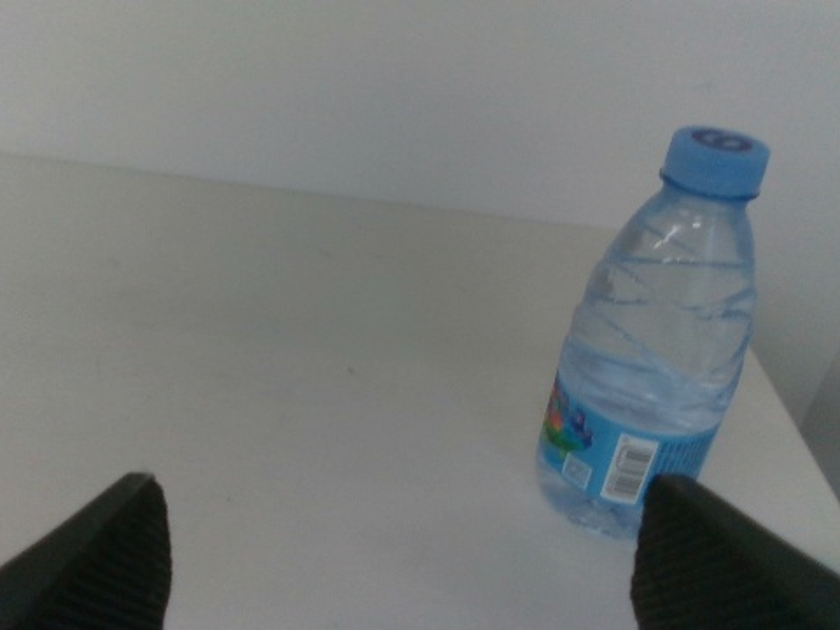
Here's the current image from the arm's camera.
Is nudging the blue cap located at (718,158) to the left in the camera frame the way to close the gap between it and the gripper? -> yes
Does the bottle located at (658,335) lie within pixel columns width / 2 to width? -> yes
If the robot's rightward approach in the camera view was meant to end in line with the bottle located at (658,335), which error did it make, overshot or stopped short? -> stopped short
